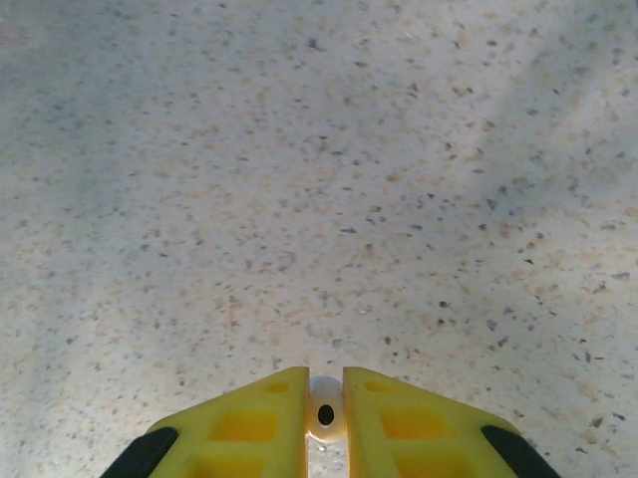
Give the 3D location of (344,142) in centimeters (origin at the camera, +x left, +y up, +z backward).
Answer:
(-0.8, 3.4, -13.2)

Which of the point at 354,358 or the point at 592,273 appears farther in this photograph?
the point at 354,358

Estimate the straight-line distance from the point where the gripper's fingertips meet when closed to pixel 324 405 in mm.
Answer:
6

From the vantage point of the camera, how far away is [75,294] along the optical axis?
193 mm

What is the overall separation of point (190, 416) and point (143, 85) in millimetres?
160

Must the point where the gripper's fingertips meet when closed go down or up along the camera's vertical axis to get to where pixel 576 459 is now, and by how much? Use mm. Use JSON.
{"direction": "down", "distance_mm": 22}

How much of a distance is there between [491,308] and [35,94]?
0.251 meters

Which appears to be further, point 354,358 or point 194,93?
point 194,93

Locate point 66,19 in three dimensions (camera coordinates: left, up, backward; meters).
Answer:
(0.133, 0.117, -0.202)

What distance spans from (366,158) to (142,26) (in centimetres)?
13.0

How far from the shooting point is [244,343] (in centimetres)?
14.8

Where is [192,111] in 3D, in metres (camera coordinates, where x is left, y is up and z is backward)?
(0.053, 0.055, -0.162)

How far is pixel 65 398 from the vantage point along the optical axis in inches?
7.68

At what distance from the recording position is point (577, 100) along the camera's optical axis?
10.3cm

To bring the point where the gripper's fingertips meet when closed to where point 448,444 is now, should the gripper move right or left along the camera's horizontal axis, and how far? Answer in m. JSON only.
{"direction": "right", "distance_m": 0.018}

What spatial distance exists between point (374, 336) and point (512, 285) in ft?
0.146

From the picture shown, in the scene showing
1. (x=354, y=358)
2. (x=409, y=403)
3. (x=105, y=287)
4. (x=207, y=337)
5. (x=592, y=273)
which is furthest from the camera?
(x=105, y=287)

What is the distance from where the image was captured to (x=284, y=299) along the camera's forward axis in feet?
0.462

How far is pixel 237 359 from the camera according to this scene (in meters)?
0.149

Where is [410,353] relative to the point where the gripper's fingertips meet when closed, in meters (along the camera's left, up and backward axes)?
(-0.026, 0.000, -0.028)

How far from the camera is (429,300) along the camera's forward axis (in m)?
0.119

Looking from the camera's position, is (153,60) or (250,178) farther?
(153,60)

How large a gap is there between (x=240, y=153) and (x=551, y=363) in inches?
4.88

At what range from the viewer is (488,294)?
112 mm

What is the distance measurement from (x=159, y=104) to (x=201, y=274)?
3.10 inches

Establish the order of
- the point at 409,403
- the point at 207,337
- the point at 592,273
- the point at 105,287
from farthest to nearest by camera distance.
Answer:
1. the point at 105,287
2. the point at 207,337
3. the point at 592,273
4. the point at 409,403

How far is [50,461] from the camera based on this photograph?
19.9 centimetres
